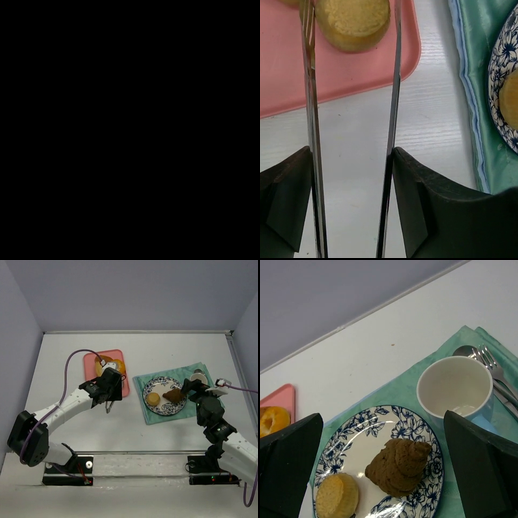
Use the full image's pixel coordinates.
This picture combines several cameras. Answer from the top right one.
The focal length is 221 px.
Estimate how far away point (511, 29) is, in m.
0.218
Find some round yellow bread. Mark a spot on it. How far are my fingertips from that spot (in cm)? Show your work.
Where the fingertips would meet: pixel (353, 150), depth ≈ 14.9 cm
Round yellow bread: pixel (352, 16), depth ≈ 18.0 cm
Forward = object depth − fingertip depth = 18.0 − 14.9 = 3.1 cm
Right of the fingertips ≈ -0.2 cm
Down from the fingertips ≈ -10.6 cm
Distance = √(forward² + right² + down²) = √(3.1² + (-0.2)² + (-10.6)²) = 11.0 cm
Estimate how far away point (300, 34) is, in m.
0.212
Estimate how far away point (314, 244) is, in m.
0.265
